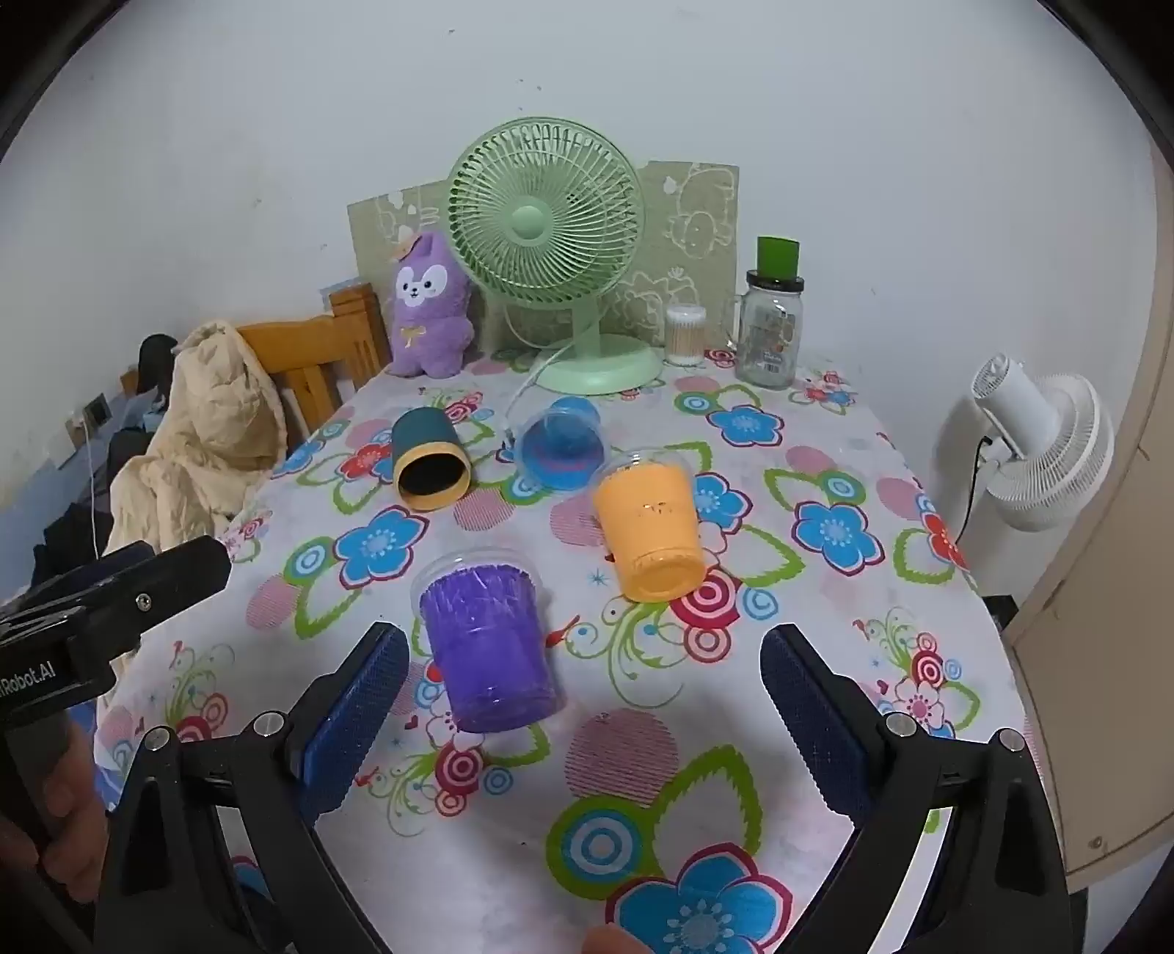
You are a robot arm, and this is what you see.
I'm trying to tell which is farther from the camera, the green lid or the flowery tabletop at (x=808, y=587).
the green lid
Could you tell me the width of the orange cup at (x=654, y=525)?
around 62 mm
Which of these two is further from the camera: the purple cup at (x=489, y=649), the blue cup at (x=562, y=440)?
the blue cup
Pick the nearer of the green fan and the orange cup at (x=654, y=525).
the orange cup
